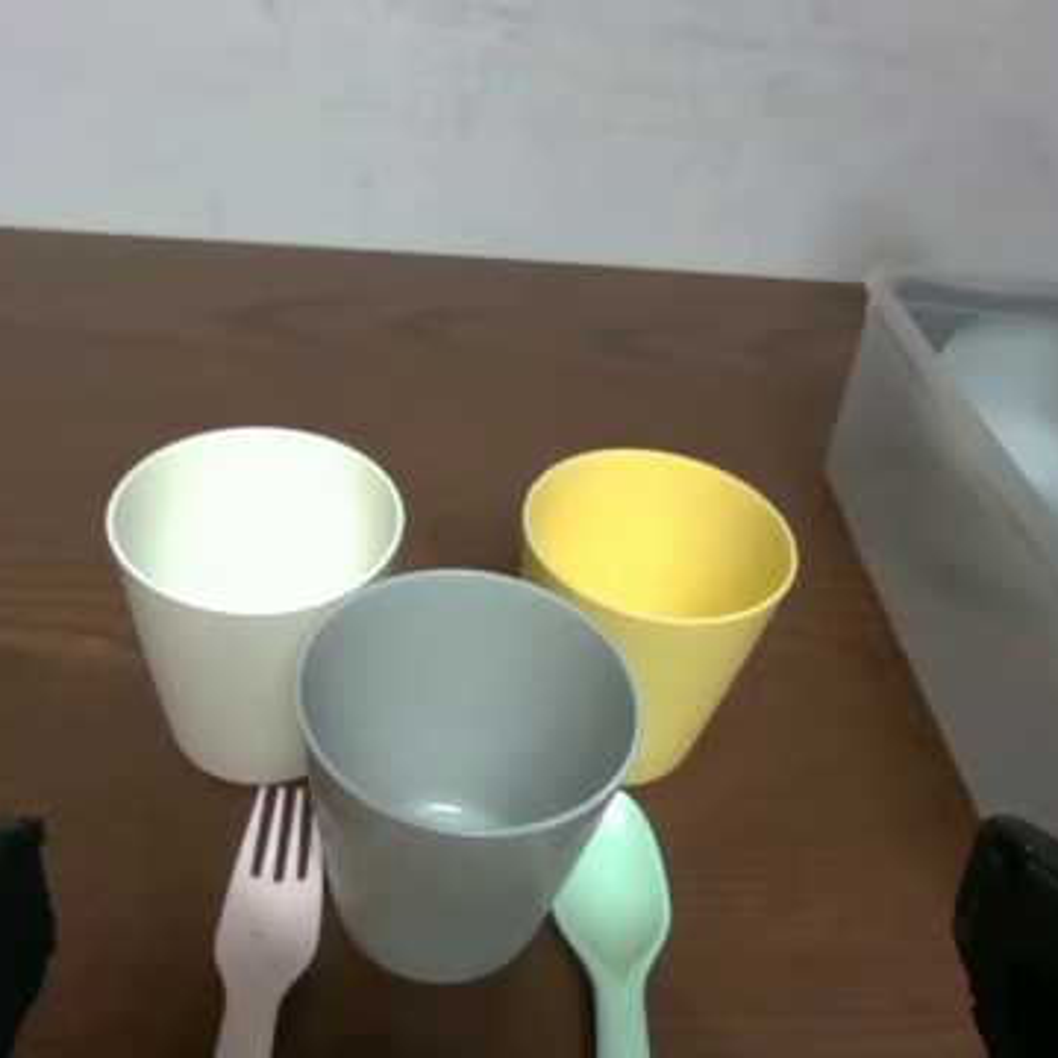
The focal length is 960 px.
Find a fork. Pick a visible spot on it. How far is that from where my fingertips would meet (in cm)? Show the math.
Where the fingertips would meet: pixel (484, 869), depth ≈ 9.5 cm
Fork: pixel (271, 897), depth ≈ 25.2 cm
Forward = object depth − fingertip depth = 25.2 − 9.5 = 15.7 cm
Right of the fingertips ≈ -5.8 cm
Down from the fingertips ≈ 6.3 cm
Total distance = √(forward² + right² + down²) = √(15.7² + (-5.8)² + 6.3²) = 17.9 cm
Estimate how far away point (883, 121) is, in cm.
57.1
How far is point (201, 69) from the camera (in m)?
0.519
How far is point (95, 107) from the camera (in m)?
0.525
